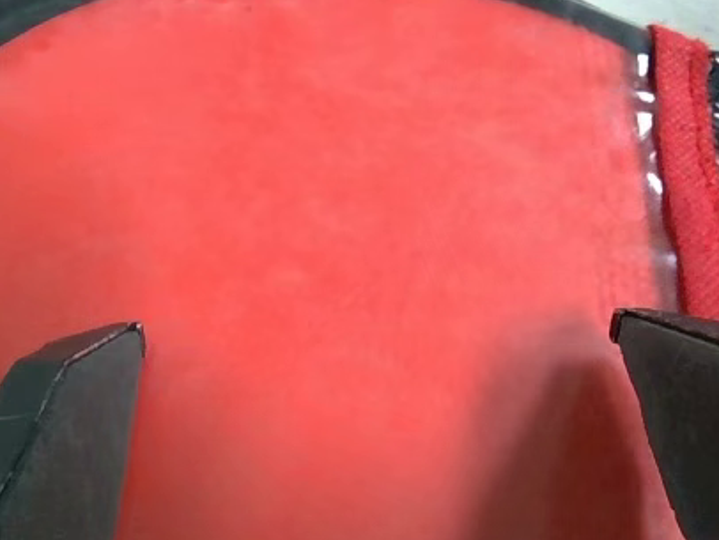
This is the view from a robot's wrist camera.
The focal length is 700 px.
camera-to-pixel column 362, row 262 distance - 4.6 inches
pixel column 140, row 328 to pixel column 248, row 245 dist - 0.9 inches
measured depth of pixel column 215, row 254 - 4.5 inches
estimated 3D distance, pixel column 456, row 316 to pixel column 227, row 434 - 1.6 inches
pixel column 362, row 262 to pixel column 215, row 254 straight line - 1.0 inches
pixel column 227, row 434 depth estimate - 3.9 inches
